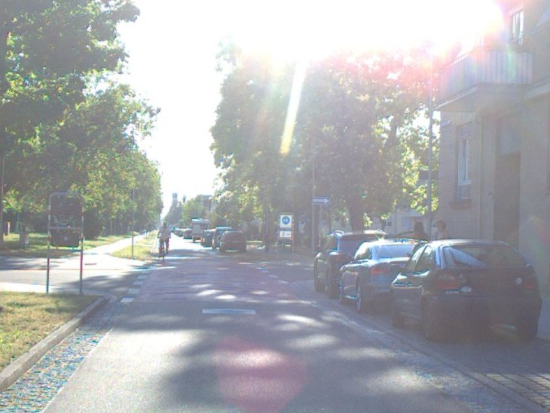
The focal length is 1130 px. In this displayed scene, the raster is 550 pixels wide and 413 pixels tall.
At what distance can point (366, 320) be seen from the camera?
20.0 meters

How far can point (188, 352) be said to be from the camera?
13.7 meters

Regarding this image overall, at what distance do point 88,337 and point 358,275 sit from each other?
697 cm

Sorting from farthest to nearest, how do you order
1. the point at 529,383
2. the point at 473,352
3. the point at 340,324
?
1. the point at 340,324
2. the point at 473,352
3. the point at 529,383

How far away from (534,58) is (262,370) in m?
17.3

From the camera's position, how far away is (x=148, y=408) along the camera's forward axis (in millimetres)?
9575

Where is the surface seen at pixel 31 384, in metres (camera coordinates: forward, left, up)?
(11.06, 2.39, -1.66)

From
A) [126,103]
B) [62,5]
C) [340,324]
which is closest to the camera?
[62,5]

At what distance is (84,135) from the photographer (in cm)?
6159

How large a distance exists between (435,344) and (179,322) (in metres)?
4.64

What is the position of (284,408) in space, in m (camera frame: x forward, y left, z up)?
(9.47, -0.08, -1.62)

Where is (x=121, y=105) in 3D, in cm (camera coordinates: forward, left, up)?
(5824, 789, 496)

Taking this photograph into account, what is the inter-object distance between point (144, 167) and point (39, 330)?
2191 inches

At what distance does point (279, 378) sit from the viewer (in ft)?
37.3

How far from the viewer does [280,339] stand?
50.9 feet

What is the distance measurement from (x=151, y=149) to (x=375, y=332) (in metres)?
54.9

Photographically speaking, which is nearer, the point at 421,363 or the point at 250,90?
the point at 421,363

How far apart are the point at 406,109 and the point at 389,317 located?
34.8 meters

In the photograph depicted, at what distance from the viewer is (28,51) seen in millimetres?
17998

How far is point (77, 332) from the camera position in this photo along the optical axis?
54.1ft

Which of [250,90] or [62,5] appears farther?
[250,90]

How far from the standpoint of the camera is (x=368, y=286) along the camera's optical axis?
21.3 metres

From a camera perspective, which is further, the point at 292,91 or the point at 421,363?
the point at 292,91
